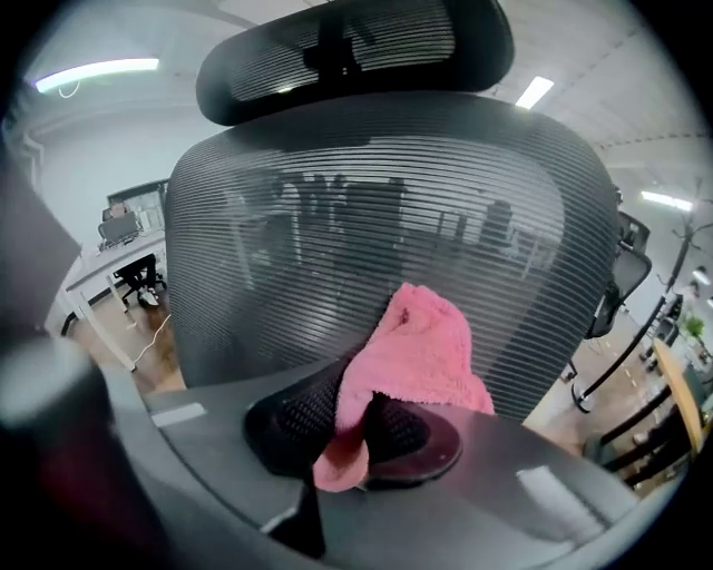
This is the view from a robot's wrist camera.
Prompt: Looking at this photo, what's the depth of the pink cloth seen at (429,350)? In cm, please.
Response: 8.6 cm

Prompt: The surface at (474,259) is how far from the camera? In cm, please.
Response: 8.0 cm

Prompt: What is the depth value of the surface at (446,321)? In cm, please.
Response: 9.6 cm

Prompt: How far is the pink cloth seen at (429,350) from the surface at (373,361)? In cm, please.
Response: 3.2 cm

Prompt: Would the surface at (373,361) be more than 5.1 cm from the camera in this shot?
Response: yes

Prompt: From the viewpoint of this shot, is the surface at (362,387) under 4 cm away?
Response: no

